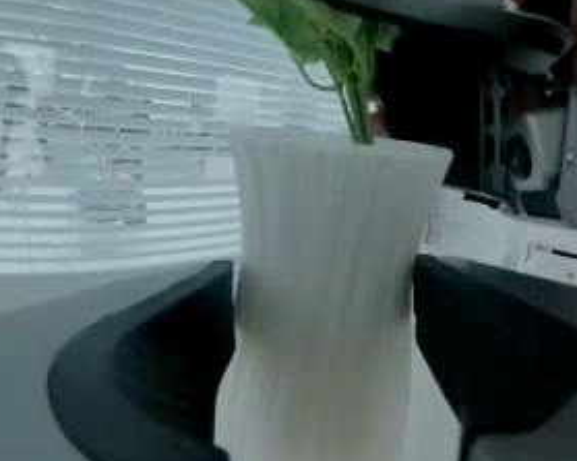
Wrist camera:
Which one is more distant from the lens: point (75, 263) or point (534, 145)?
point (75, 263)
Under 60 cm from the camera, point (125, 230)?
yes
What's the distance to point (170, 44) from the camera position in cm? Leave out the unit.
39.7
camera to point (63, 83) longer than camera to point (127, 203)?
no
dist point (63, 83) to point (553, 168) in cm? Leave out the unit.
50.5
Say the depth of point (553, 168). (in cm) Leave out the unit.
8.6
